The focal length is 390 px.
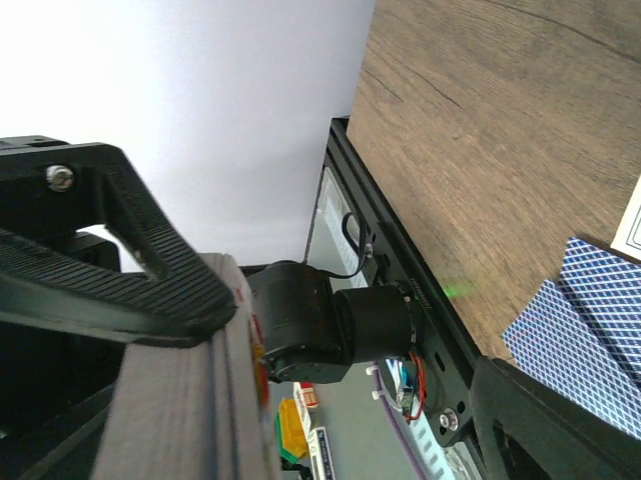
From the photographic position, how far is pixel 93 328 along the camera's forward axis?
0.07 meters

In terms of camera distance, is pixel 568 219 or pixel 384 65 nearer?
pixel 568 219

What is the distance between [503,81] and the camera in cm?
23.3

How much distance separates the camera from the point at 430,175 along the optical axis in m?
0.31

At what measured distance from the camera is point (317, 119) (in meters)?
0.54

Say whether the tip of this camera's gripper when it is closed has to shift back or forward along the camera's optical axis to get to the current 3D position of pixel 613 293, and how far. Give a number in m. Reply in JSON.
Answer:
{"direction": "forward", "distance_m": 0.078}

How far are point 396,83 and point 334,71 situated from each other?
162 millimetres

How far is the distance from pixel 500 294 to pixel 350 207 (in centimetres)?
26.0

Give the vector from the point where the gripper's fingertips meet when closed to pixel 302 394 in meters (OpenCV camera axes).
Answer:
(-0.028, 0.232, 0.575)

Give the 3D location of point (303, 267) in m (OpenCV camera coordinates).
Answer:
(-0.011, 0.021, 0.302)

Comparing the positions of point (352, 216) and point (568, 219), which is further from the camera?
point (352, 216)

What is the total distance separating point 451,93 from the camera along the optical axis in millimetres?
282

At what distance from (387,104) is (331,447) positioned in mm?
509

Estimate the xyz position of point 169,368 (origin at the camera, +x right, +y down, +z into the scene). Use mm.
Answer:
(-26, 22, 67)

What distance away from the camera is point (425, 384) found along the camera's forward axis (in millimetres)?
313

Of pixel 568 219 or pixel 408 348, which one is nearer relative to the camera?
pixel 568 219

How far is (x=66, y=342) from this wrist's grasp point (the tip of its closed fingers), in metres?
0.09

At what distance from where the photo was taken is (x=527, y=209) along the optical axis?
221 mm

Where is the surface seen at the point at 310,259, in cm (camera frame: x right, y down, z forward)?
(-1.3, 3.3, 66.7)

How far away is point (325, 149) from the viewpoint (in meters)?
0.58

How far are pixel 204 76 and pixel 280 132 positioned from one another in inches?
4.82

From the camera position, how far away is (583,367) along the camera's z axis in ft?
0.62

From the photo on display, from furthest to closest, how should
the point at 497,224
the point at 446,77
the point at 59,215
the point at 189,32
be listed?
1. the point at 189,32
2. the point at 446,77
3. the point at 497,224
4. the point at 59,215

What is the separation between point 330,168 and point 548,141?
1.198 feet

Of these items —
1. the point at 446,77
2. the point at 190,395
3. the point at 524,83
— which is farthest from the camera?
the point at 446,77

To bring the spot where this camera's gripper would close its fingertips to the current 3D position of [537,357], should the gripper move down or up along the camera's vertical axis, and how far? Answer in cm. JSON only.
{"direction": "down", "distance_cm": 3.2}
